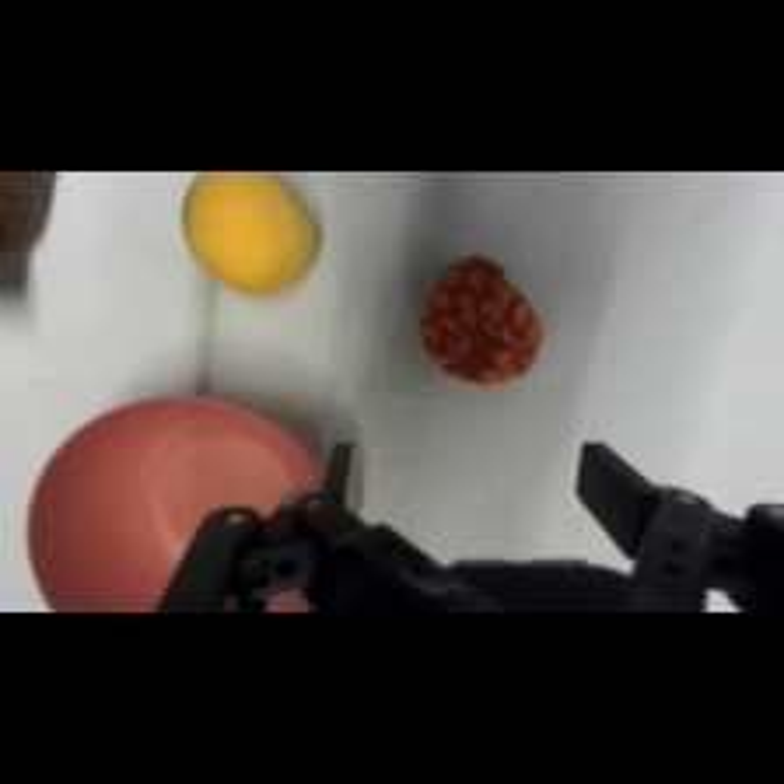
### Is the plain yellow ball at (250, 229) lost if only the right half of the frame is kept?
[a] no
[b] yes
b

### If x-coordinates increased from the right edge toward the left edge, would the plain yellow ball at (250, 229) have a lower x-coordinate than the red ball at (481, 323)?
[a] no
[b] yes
a

